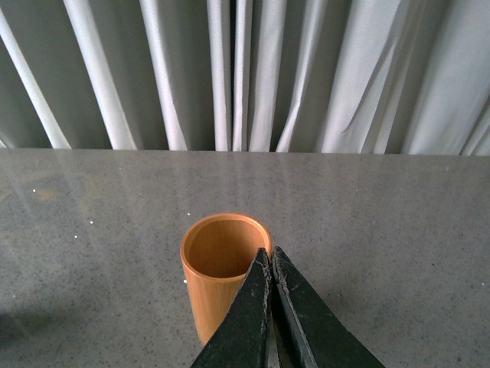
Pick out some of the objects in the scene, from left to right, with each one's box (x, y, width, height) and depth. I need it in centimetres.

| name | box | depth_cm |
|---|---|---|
| white curtain | [0, 0, 490, 156] | 56.1 |
| orange cup | [181, 213, 91, 132] | 31.3 |

